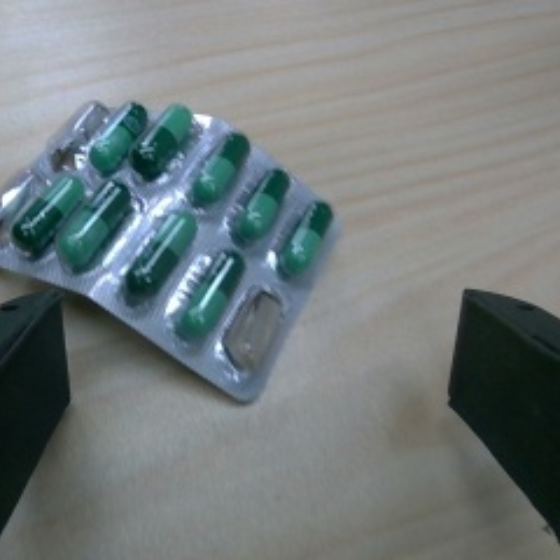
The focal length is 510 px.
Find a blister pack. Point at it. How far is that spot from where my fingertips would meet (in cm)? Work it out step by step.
Where the fingertips would meet: pixel (262, 313), depth ≈ 11.4 cm
Blister pack: pixel (152, 215), depth ≈ 10.8 cm
Ahead = object depth - fingertip depth = 10.8 - 11.4 = -0.6 cm
Right of the fingertips ≈ -2.4 cm
Down from the fingertips ≈ -2.1 cm
Distance = √(ahead² + right² + down²) = √((-0.6)² + (-2.4)² + (-2.1)²) = 3.2 cm
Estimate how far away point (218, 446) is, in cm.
10.2
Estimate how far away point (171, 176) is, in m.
0.12
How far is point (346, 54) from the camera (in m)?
0.17
